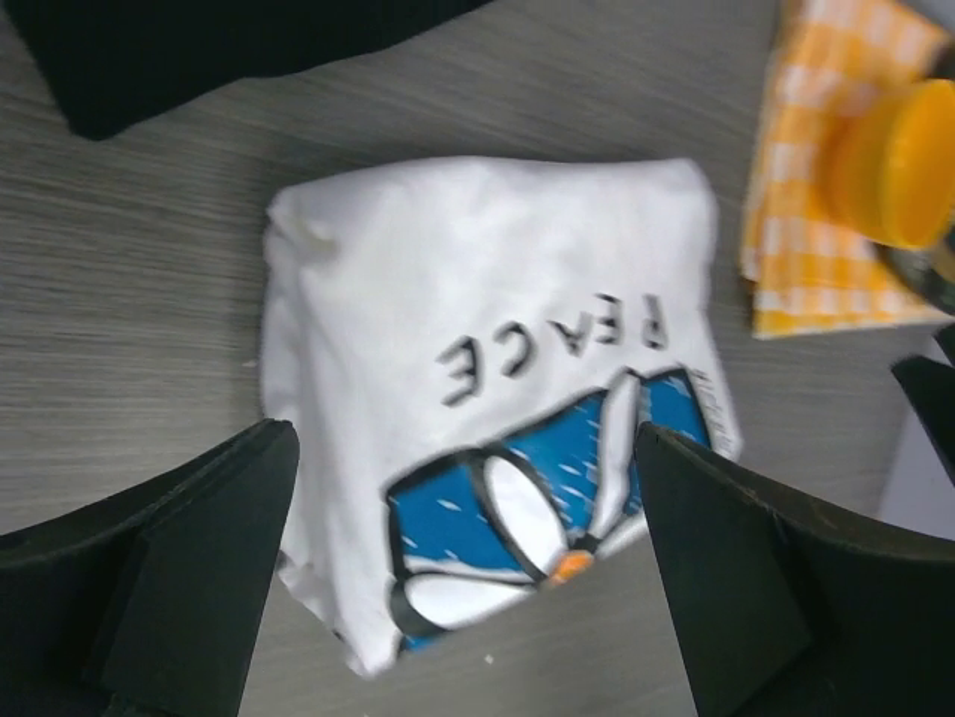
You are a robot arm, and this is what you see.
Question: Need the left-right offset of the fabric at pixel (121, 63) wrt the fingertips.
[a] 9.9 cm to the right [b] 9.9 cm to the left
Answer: b

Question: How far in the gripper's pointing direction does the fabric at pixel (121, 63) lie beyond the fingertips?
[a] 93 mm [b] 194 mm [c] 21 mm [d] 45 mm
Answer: a

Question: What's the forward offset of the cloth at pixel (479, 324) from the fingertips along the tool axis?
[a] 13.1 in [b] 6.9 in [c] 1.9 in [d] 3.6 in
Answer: d

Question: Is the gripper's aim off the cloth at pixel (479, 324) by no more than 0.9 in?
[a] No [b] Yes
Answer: a

